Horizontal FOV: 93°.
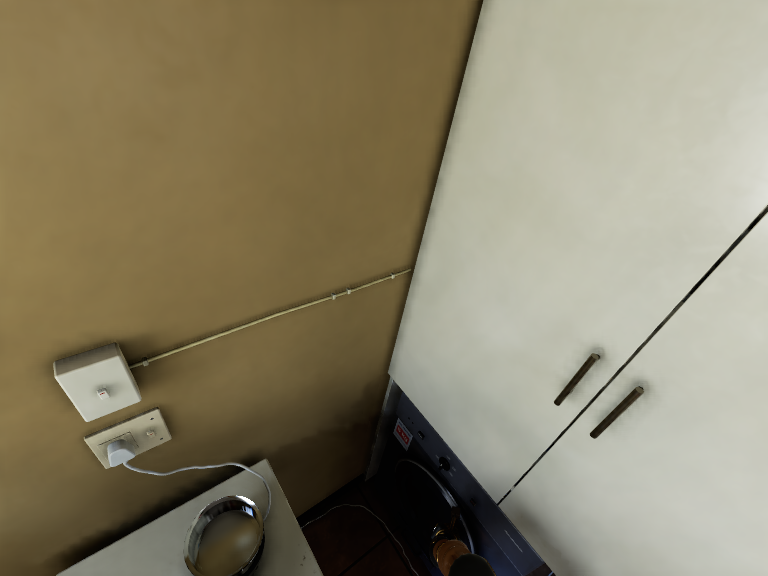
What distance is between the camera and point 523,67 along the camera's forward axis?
578mm

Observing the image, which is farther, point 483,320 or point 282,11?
point 483,320

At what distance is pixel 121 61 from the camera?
0.389 meters

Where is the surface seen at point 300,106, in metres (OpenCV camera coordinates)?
(-0.121, -0.263, 0.531)

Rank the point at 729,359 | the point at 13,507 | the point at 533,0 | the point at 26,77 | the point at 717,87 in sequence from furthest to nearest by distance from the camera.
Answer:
1. the point at 13,507
2. the point at 533,0
3. the point at 729,359
4. the point at 717,87
5. the point at 26,77

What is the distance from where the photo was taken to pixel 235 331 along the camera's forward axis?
0.718m

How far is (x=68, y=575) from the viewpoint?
2.544ft

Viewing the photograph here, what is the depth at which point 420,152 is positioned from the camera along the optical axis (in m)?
0.728

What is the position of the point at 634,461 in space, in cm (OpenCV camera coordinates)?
(42.5, 29.4, 62.2)

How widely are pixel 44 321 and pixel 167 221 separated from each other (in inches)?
8.26

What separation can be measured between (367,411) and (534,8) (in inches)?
47.86

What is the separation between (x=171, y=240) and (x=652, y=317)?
71.1 centimetres

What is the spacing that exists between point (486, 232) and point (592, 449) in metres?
0.452

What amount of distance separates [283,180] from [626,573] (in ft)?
3.143

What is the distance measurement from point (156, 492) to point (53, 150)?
2.679 feet

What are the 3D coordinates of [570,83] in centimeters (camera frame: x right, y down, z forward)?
(27.0, -29.6, 53.1)

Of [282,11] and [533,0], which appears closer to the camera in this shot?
[282,11]

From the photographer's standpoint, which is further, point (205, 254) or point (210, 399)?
point (210, 399)

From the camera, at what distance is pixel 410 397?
1160 mm

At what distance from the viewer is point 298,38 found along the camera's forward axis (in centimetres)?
47.7

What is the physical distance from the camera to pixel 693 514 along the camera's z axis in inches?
22.42

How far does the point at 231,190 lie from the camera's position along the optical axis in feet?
1.785

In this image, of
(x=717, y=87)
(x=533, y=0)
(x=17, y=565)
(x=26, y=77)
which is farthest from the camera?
(x=17, y=565)
